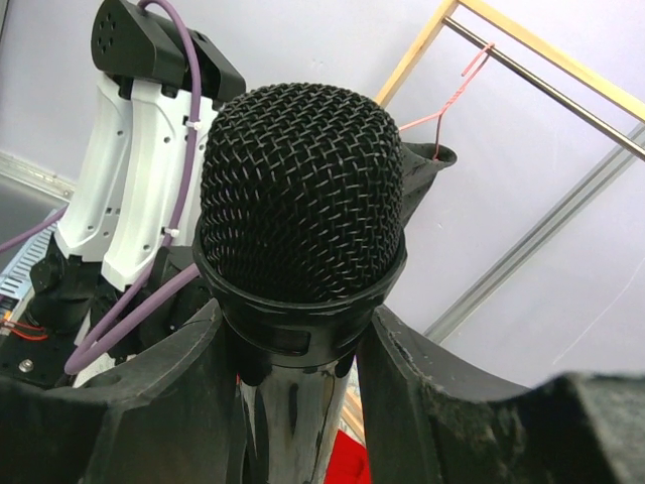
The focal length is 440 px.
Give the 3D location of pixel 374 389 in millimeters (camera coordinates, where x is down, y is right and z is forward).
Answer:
(37, 13, 108)

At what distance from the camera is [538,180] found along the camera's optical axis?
867 mm

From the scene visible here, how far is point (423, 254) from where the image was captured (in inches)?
36.96

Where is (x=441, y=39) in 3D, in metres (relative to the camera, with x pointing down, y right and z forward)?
(-0.316, 0.186, 0.692)

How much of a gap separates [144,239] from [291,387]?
281mm

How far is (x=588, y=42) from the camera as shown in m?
0.73

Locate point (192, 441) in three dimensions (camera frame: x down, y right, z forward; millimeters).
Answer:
(38, -25, 82)

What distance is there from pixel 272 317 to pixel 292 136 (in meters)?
0.04

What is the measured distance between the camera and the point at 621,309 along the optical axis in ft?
2.42

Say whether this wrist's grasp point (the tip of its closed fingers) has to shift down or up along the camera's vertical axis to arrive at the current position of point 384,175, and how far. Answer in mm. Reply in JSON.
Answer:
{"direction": "up", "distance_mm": 34}

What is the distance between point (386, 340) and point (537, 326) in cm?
86.4

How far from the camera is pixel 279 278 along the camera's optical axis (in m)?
0.10

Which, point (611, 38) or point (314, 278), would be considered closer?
point (314, 278)

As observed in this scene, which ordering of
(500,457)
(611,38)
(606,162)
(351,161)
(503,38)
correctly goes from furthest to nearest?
(606,162), (611,38), (503,38), (351,161), (500,457)

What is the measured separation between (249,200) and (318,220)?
0.049 feet

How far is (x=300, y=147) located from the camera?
3.44 inches

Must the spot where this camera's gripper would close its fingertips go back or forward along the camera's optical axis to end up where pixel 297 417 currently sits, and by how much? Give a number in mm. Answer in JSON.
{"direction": "back", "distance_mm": 22}

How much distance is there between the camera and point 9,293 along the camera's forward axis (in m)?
0.54

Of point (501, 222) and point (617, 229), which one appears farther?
point (501, 222)

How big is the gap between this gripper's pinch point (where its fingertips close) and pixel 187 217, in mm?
260

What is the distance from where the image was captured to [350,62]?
2.303 feet

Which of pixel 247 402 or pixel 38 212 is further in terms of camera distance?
pixel 38 212

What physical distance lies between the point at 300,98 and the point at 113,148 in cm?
36.4

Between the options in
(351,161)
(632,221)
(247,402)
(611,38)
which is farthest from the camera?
(632,221)

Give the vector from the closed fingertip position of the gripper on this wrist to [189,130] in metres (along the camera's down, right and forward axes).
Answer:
(-0.111, -0.101, 0.204)

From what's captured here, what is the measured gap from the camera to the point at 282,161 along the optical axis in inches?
3.40

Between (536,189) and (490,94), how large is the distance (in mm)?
233
